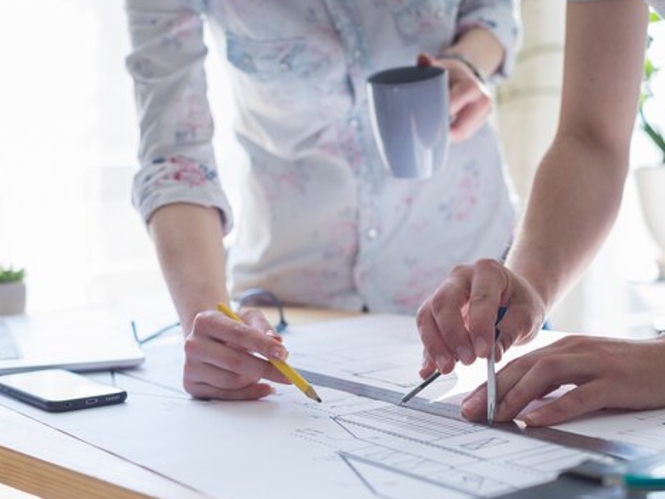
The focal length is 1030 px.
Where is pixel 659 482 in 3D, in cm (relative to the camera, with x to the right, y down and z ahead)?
(20, 14, 61)

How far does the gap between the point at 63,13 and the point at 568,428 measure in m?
1.76

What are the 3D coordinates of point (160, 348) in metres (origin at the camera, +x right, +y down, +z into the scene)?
(-0.22, 0.13, 1.36)

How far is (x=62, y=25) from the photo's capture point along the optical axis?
2.30 m

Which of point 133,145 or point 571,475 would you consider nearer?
point 571,475

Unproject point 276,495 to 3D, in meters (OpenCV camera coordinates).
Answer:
(-0.04, 0.17, 0.73)

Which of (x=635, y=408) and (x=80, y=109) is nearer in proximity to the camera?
(x=635, y=408)

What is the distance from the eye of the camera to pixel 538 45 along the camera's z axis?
115 inches

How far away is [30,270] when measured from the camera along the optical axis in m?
2.33

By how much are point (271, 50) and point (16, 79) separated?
36.7 inches

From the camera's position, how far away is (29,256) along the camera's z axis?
2321 mm

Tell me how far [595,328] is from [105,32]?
164 cm

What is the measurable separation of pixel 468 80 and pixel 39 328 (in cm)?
71

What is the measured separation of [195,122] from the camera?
1395mm

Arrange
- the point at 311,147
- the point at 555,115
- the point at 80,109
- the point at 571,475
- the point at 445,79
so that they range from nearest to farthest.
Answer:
the point at 571,475 → the point at 445,79 → the point at 311,147 → the point at 80,109 → the point at 555,115

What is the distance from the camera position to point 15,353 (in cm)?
130

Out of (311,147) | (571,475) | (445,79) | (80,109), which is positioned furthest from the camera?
(80,109)

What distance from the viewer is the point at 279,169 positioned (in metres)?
1.61

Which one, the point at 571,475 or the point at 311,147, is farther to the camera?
the point at 311,147

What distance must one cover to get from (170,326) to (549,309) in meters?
0.55

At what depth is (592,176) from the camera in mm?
1311

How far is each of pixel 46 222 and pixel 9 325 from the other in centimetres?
81

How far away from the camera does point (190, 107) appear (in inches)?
54.9
